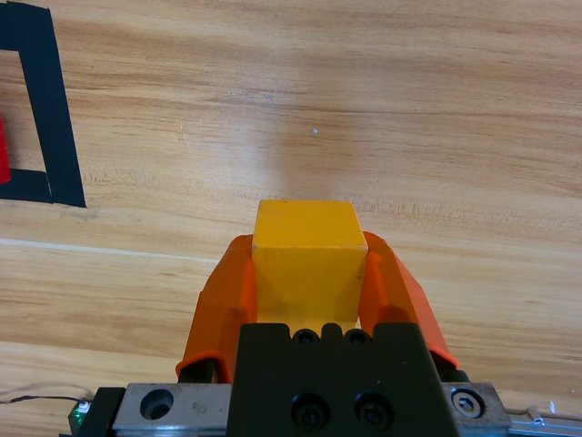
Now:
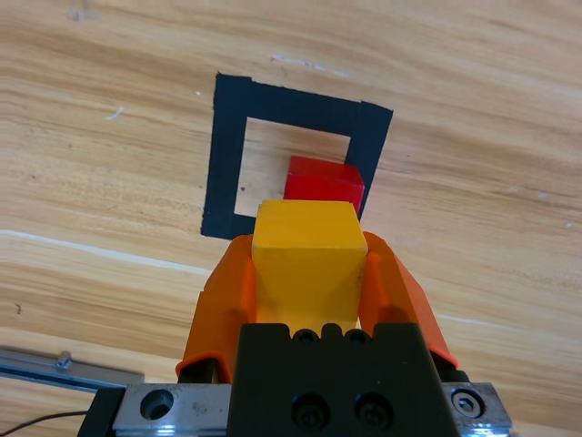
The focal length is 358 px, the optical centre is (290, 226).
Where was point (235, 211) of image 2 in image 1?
out of view
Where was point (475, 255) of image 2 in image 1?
[222, 182]
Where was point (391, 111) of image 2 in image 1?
[47, 10]
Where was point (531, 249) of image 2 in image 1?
[284, 168]
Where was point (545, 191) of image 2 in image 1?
[269, 90]
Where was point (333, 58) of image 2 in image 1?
out of view
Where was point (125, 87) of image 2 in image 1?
out of view
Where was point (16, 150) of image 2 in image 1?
out of view
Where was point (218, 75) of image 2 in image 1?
out of view
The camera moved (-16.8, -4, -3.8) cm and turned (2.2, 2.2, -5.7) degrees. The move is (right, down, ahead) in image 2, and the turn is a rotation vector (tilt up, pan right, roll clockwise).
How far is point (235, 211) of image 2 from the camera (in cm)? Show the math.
In image 1: out of view, so can't triangulate
Depth by eye ≈ 23.5 cm
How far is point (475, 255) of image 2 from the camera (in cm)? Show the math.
In image 1: (222, 182)
Lens distortion: small
With the camera's turn undone = (222, 182) rotated by (-2.2, -2.2, 5.7) degrees = (212, 188)
Shift in x = 212 − 475 = -263 px
Pixels from centre = 212 − 290 = -78 px
Depth = (focal length × move right − pixels from centre × move ahead) ÷ shift = (358 × (-16.8) − (-78) × (-3.8)) ÷ (-263) = (-6014.4 − 296.4) ÷ (-263) = -6310.8 ÷ (-263) = 24.0 cm
